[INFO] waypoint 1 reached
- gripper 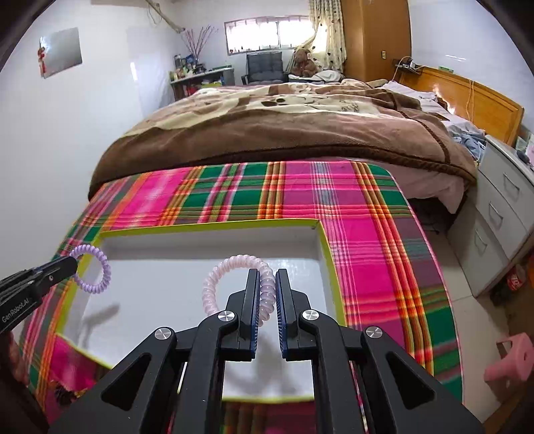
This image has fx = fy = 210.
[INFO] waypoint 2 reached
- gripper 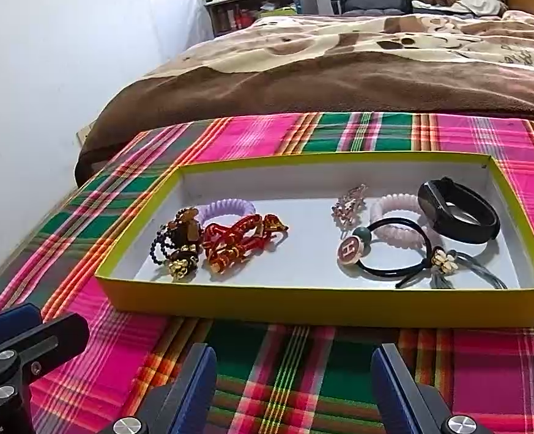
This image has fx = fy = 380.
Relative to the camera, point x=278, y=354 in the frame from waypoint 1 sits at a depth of 135 mm.
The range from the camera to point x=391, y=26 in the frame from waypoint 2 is 1265 mm.
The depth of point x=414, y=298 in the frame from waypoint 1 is 148 mm.
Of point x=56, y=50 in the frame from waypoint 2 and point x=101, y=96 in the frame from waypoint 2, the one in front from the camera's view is point x=56, y=50 in the frame from waypoint 2.
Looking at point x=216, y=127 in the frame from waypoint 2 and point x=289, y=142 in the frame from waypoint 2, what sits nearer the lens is point x=289, y=142 in the frame from waypoint 2.
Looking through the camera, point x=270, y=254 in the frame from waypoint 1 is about 203 mm away.
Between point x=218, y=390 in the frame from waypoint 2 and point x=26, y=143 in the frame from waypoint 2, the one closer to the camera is point x=218, y=390 in the frame from waypoint 2.
